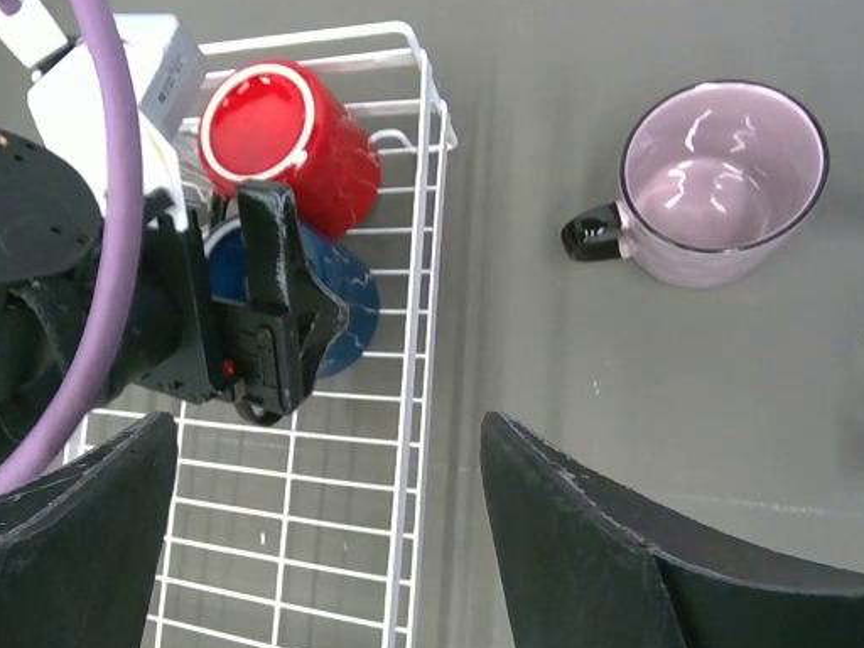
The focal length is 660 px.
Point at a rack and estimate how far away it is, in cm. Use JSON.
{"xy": [282, 616], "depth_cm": 44.6}
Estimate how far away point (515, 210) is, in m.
0.437
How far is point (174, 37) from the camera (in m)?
0.239
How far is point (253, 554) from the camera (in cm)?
45.9
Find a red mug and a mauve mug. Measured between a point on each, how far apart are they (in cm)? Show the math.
Red mug: pixel (274, 124), depth ≈ 35.9 cm
Mauve mug: pixel (724, 162), depth ≈ 38.7 cm
Offset in the image plane ≈ 26.3 cm
Depth offset = 38.7 − 35.9 = 2.8 cm
Straight-line distance = √(offset in the image plane² + depth offset²) = √(26.3² + 2.8²) = 26.4 cm
